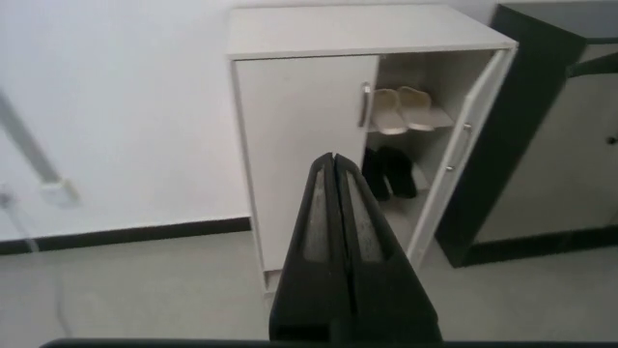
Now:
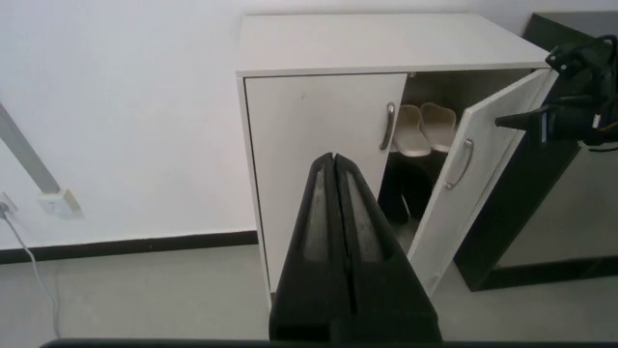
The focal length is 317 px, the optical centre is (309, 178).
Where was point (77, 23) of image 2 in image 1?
[77, 18]
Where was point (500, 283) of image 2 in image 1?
[480, 259]
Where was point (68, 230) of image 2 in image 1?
[67, 220]
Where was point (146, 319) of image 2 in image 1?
[146, 302]
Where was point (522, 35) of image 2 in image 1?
[490, 24]
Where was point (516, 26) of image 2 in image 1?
[482, 15]
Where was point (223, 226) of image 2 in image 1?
[218, 213]
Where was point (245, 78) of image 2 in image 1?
[235, 61]
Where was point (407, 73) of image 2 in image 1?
[381, 55]
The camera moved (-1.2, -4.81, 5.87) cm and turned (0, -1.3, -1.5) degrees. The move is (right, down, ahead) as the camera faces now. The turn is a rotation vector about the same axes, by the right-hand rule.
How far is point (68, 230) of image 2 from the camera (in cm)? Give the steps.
Match in image 1: (67, 220)
Lens distortion: small
Without the rotation = (67, 220) rotated by (0, 1.3, 1.5) degrees = (77, 213)
Shift in y = 213 - 230 = -17 px
Pixels from centre = 213 - 178 = 35 px
Depth = (focal length × move down - pixels from centre × move ahead) / shift = (317 × (-4.81) - 35 × 5.87) / (-17) = (-1524.77 - 205.45) / (-17) = -1730.22 / (-17) = 101.8 cm
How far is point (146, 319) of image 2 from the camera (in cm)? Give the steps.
Match in image 1: (146, 302)
Lens distortion: small
Without the rotation = (146, 302) rotated by (0, 1.3, 1.5) degrees = (152, 296)
Shift in y = 296 - 319 = -23 px
Pixels from centre = 296 - 178 = 118 px
Depth = (focal length × move down - pixels from centre × move ahead) / shift = (317 × (-4.81) - 118 × 5.87) / (-23) = (-1524.77 - 692.66) / (-23) = -2217.43 / (-23) = 96.4 cm
